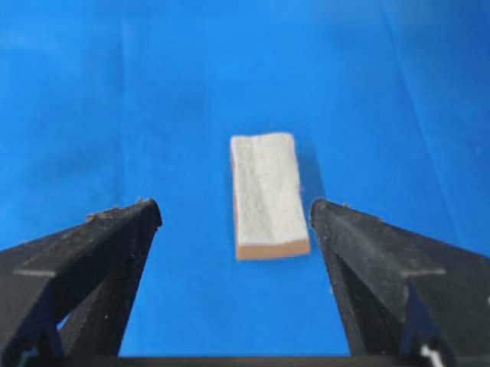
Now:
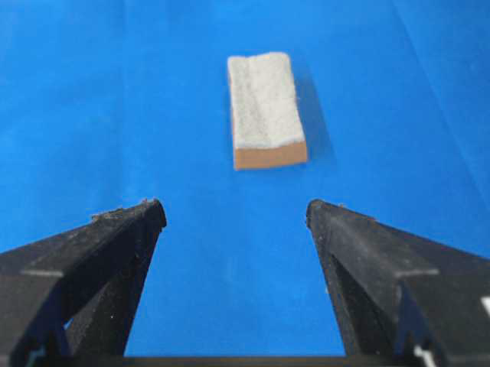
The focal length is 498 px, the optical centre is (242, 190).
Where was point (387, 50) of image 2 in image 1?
[390, 128]
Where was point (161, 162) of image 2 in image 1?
[163, 247]
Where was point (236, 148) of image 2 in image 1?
[238, 244]
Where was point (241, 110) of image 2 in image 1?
[245, 201]
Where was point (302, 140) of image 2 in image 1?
[306, 238]
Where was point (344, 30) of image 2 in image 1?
[348, 101]
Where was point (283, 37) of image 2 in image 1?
[287, 106]
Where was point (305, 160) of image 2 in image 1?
[307, 251]
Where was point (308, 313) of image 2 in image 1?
out of view
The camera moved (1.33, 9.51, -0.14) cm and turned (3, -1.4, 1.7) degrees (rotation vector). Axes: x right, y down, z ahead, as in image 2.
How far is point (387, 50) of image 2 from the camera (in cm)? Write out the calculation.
Same point in image 1: (390, 128)
Lens distortion: small
With the camera's turn undone = (390, 128) rotated by (-3, 1.4, -1.7) degrees = (401, 149)
Shift in y = 149 - 50 = 99 px
Pixels from centre = 149 - 190 = -41 px
Depth = (focal length * move down - pixels from centre * move ahead) / shift = (498 * 9.51 - (-41) * (-0.14)) / 99 = (4735.98 - 5.74) / 99 = 4730.24 / 99 = 47.8 cm
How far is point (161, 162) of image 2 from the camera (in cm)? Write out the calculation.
Same point in image 1: (163, 247)
Lens distortion: small
With the camera's turn undone = (163, 247) rotated by (-3, 1.4, -1.7) degrees = (177, 276)
Shift in y = 276 - 162 = 114 px
Pixels from centre = 276 - 190 = 86 px
Depth = (focal length * move down - pixels from centre * move ahead) / shift = (498 * 9.51 - 86 * (-0.14)) / 114 = (4735.98 - (-12.04)) / 114 = 4748.02 / 114 = 41.6 cm
